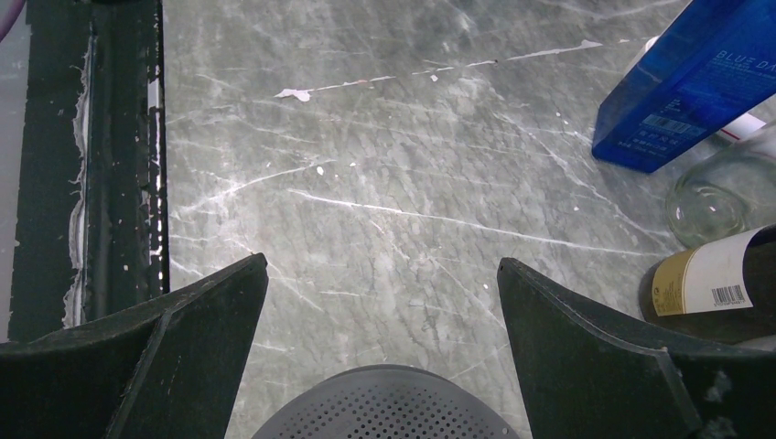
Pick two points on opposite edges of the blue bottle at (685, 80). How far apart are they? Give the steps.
Real span ~ 7.5 cm
Edges: (659, 39), (717, 129)
Span in the image = sqrt((717 - 659)**2 + (129 - 39)**2) = 107 px
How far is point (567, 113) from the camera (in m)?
0.372
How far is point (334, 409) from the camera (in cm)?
23.1
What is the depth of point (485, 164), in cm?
35.5
